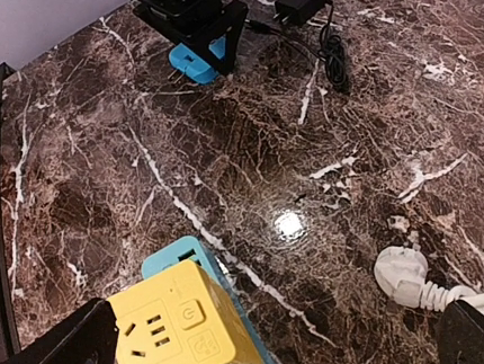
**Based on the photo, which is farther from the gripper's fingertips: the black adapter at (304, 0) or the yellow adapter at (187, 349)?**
The black adapter.

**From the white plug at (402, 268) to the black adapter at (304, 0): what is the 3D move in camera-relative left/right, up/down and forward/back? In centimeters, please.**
Left: 4.7 cm; up: 22.7 cm; forward: 19.0 cm.

